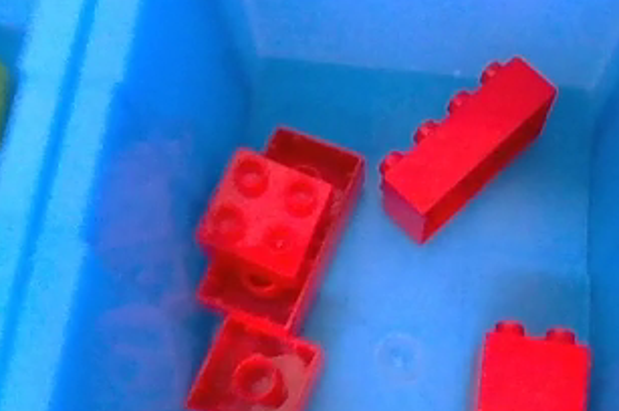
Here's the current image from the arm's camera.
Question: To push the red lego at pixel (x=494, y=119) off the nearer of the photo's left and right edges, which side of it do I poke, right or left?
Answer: left

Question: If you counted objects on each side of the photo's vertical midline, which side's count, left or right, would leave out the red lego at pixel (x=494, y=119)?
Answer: left

